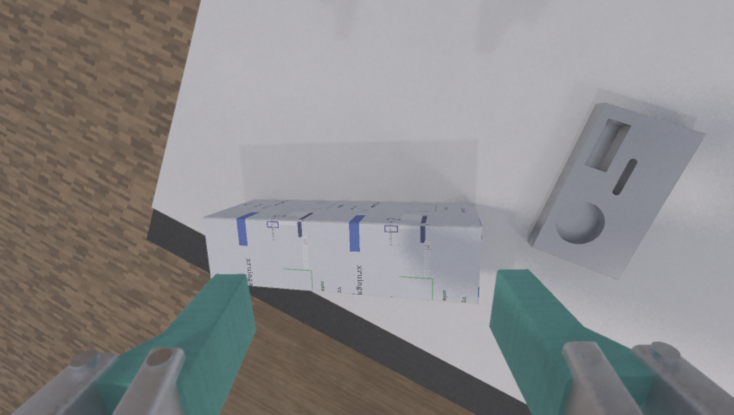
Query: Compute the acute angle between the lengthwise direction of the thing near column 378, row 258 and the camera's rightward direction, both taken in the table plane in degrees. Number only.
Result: 2
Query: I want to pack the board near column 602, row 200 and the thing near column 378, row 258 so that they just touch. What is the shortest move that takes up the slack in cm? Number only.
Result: 4
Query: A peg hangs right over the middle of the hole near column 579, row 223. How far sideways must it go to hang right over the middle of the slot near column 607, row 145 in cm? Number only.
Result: 5
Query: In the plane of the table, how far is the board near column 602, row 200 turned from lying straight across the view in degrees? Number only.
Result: 71
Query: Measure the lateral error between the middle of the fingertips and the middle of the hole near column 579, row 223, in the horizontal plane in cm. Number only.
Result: 11
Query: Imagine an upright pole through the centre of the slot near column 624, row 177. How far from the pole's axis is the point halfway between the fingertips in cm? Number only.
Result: 13
